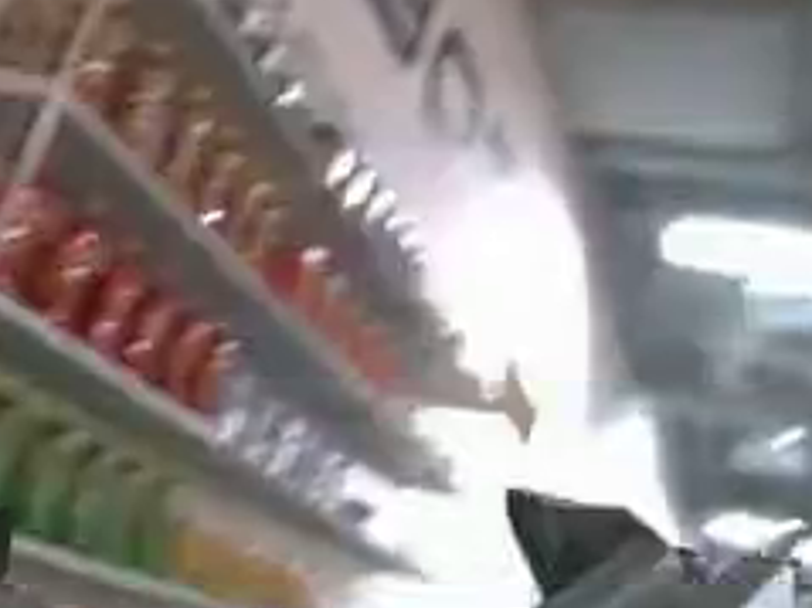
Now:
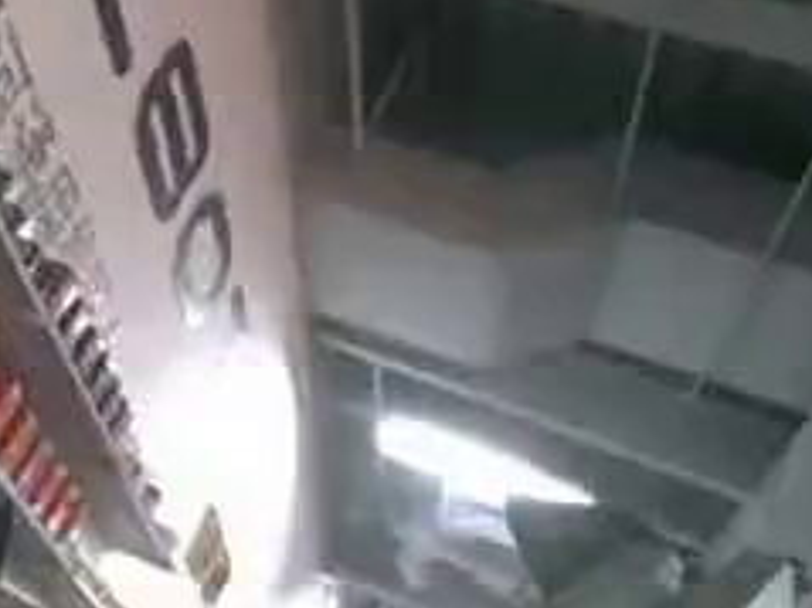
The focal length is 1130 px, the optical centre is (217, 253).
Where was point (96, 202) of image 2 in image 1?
[341, 61]
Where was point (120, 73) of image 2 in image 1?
out of view
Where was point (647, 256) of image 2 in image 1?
out of view
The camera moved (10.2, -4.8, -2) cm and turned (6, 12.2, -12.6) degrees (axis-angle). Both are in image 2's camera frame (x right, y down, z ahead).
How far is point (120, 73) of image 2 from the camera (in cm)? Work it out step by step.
In image 1: out of view, so can't triangulate
Depth by eye ≈ 327.0 cm
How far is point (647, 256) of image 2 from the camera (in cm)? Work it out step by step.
In image 1: out of view, so can't triangulate
Depth by eye ≈ 493.1 cm
